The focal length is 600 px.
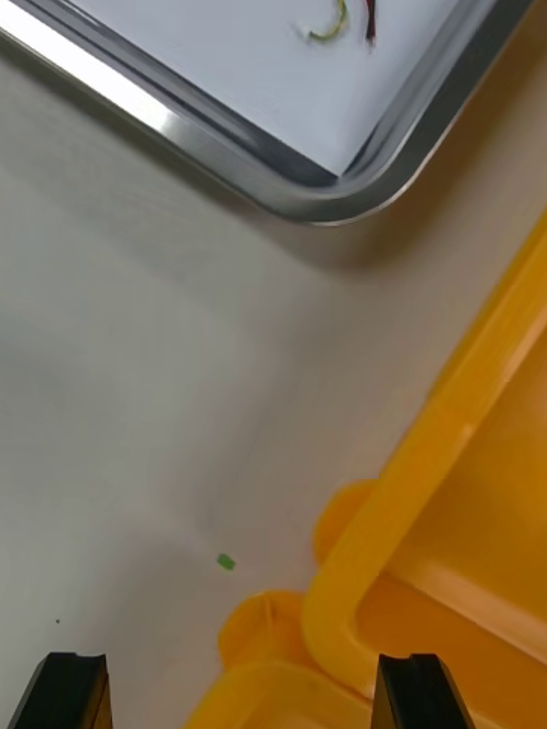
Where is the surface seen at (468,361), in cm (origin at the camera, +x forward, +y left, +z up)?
(17.5, -5.6, 0.1)

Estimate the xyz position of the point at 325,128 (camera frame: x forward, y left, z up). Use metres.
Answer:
(0.236, -0.020, 0.092)

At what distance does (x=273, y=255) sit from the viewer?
234 mm

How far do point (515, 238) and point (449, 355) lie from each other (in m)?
0.052

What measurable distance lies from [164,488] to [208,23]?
18.6 centimetres

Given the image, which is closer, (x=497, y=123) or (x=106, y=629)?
(x=497, y=123)

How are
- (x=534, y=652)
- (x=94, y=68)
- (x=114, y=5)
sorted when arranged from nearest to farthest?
(x=94, y=68) < (x=114, y=5) < (x=534, y=652)

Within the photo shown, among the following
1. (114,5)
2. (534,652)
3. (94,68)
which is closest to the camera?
(94,68)

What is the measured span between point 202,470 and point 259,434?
2.9 centimetres

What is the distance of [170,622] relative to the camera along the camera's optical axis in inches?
10.01

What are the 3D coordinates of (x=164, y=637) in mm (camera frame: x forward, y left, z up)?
(255, 48, -119)

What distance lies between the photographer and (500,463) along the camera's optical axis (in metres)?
0.246

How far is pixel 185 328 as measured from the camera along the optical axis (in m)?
0.240

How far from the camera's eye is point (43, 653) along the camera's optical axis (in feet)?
0.844

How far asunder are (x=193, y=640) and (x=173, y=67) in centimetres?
23.7

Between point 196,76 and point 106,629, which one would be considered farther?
point 106,629

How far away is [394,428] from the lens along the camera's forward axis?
245 millimetres

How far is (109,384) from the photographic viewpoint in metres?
0.244

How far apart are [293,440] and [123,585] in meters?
0.098

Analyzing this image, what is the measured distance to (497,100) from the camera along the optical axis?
231 millimetres

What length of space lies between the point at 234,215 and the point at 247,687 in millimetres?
168

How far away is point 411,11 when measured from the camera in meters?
0.231

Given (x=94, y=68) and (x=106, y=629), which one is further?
(x=106, y=629)
